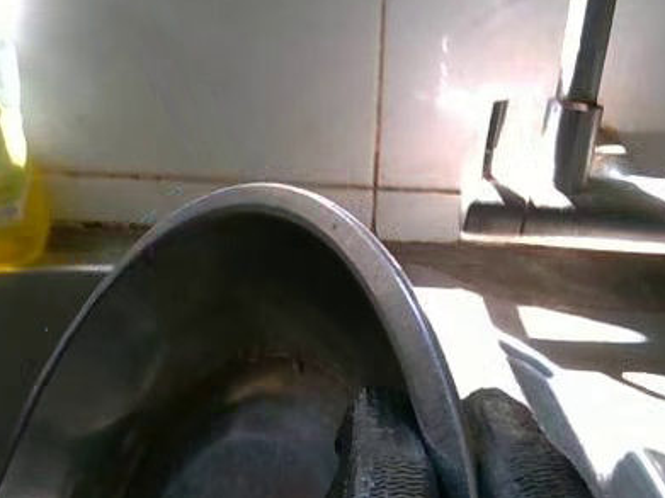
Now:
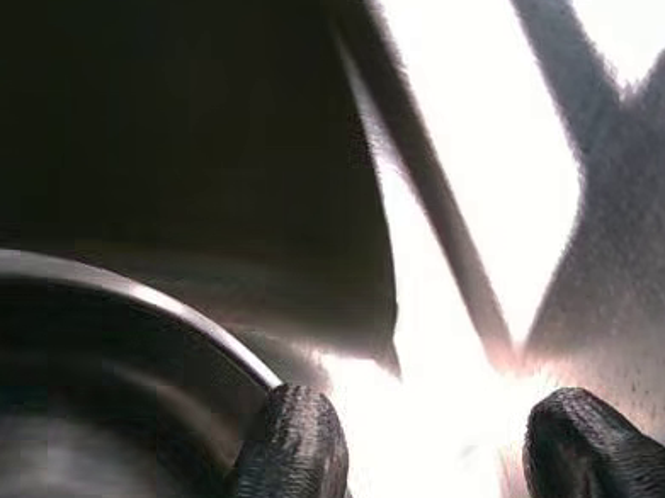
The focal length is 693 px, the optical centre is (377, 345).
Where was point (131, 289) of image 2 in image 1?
out of view
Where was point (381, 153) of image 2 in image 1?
hidden
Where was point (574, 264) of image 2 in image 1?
out of view
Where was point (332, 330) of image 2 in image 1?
out of view
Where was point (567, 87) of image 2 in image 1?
hidden
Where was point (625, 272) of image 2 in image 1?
out of view
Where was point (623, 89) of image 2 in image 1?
[599, 474]
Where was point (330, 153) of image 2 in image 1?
hidden
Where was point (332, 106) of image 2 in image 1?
hidden
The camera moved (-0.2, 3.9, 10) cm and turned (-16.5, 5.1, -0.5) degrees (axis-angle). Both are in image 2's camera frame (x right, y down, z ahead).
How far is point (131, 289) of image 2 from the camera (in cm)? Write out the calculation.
Same point in image 1: out of view, so can't triangulate
Depth by eye: about 15.5 cm
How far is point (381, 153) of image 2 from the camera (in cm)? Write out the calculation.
Same point in image 1: hidden, so can't triangulate
Depth by eye: about 28.8 cm
